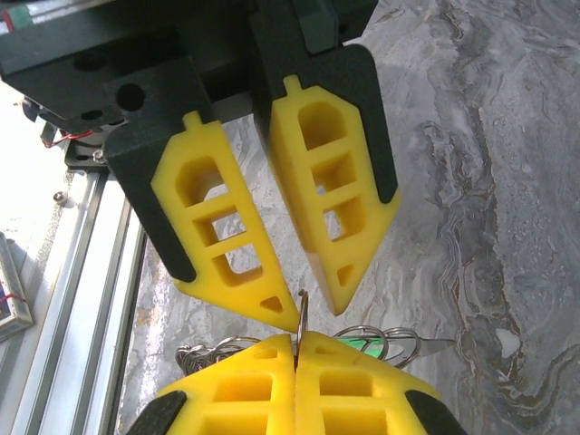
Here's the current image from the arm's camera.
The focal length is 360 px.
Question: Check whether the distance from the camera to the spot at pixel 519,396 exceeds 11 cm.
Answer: Yep.

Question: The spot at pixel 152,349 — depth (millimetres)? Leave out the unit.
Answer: 262

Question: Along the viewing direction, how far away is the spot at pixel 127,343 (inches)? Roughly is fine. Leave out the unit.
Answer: 10

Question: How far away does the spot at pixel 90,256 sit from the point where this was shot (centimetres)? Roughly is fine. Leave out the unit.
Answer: 29

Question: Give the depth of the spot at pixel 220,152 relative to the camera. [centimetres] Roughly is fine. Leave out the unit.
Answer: 8

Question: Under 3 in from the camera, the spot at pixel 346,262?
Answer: Nope.

